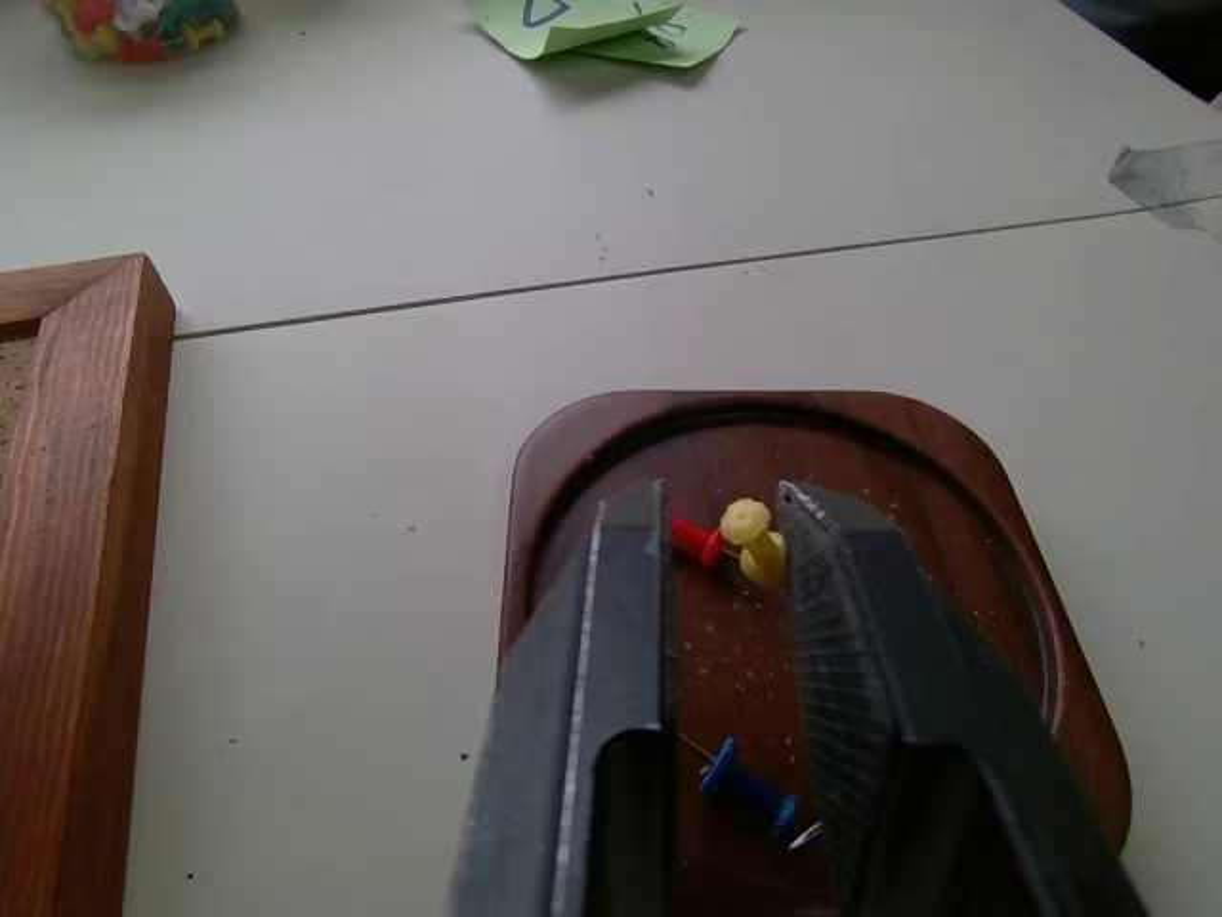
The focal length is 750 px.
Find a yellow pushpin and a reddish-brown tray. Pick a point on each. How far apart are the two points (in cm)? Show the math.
Yellow pushpin: at (745, 520), depth ≈ 13.8 cm
Reddish-brown tray: at (718, 447), depth ≈ 15.7 cm
Gap across the image ≈ 1.4 cm
Depth gap = 15.7 − 13.8 = 1.9 cm
Straight-line distance = √(gap across the image² + depth gap²) = √(1.4² + 1.9²) = 2.4 cm
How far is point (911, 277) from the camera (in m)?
0.21
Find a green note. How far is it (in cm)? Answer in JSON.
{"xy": [690, 37], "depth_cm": 29.5}
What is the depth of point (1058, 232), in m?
0.23
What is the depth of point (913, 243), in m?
0.22
